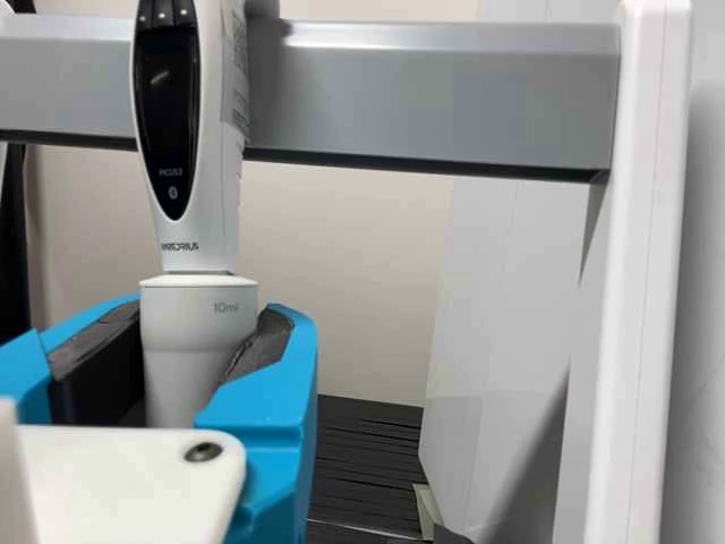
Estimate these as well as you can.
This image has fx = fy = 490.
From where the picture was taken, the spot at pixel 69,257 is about 39.2 in away.
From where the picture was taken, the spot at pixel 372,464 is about 22.1 in away.
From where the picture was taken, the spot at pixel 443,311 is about 18.6 in away.
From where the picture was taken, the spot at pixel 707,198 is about 6.9 in away.
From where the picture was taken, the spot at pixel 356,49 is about 6.9 in away.
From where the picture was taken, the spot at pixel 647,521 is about 5.6 in away.
